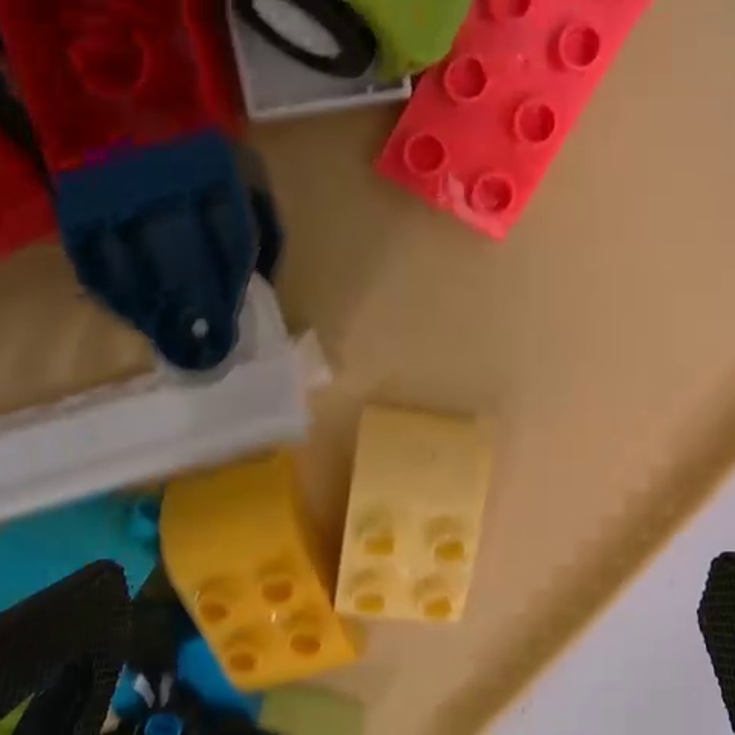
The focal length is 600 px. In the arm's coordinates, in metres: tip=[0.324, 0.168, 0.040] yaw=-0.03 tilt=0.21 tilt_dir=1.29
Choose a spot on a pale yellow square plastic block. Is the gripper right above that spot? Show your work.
Pale yellow square plastic block: pixel (421, 475)
Spot straight below the gripper: (408, 471)
Offset right in the picture ≈ 0.003 m
Offset up in the picture ≈ -0.001 m
Picture right, in the arm's axes = (cos(yaw), sin(yaw)) = (cos(-0.03), sin(-0.03)) = (1.000, -0.030)
Picture up, in the arm's axes = (-sin(yaw), cos(yaw)) = (0.030, 1.000)
Move = offset right × picture right + offset up × picture up = 0.003 × (1.000, -0.030) + (-0.001) × (0.030, 1.000) = (0.003, -0.001) m
New position = tip + move = (0.324, 0.168) + (0.003, -0.001) = (0.327, 0.167) m
Distance to move = √(0.003² + (-0.001)²) = 0.003 m
Lined up (within 0.02 m)? 0.003 < 0.02, so yes
